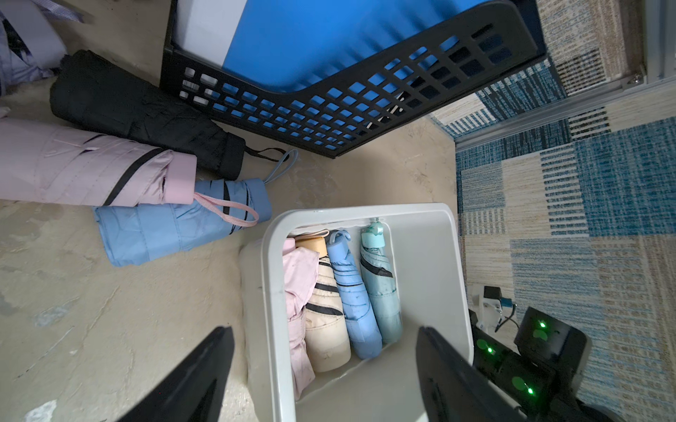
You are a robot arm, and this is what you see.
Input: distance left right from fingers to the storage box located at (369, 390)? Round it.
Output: right by 5cm
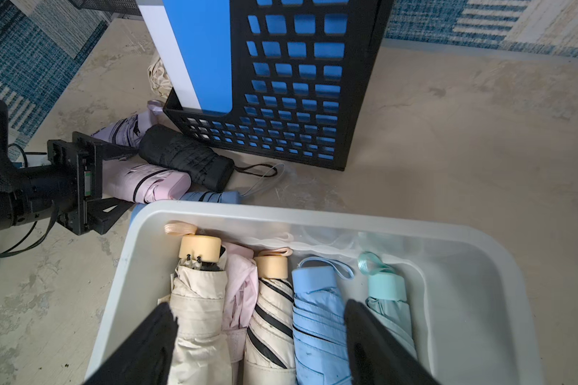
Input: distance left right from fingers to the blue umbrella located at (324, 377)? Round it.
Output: right by 6cm
